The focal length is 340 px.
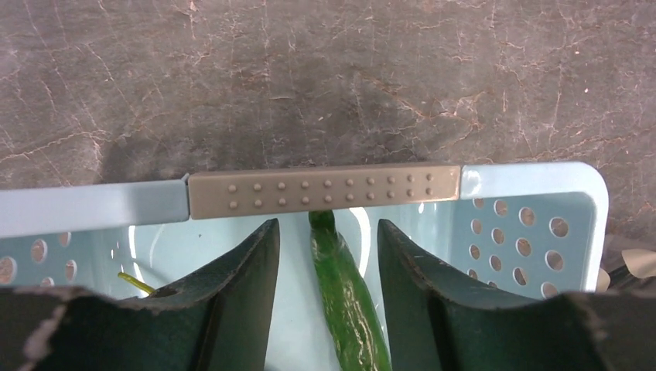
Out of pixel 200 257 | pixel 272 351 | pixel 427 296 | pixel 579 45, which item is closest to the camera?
pixel 427 296

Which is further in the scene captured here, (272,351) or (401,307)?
(272,351)

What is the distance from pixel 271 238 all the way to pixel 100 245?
8.8cm

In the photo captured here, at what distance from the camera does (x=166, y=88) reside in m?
0.152

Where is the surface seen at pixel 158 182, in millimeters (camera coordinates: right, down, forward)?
(-43, -1, 83)

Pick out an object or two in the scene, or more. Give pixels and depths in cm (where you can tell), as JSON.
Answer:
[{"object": "basket", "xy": [541, 201]}, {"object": "cucumber", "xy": [348, 302], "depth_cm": 17.0}]

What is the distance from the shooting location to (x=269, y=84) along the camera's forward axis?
164 mm

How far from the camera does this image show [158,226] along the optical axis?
160mm

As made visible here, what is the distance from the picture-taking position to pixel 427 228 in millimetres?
200

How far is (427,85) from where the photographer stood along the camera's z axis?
187 mm

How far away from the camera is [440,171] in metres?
0.101

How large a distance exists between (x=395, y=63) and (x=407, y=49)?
1.0cm

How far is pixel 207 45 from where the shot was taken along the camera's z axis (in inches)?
6.06

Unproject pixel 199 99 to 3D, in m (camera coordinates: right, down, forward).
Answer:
(-0.063, -0.041, 0.157)

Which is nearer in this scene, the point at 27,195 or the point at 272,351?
the point at 27,195

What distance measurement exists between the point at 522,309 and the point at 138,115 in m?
0.164

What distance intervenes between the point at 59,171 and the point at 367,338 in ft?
0.545

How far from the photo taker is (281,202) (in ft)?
0.291
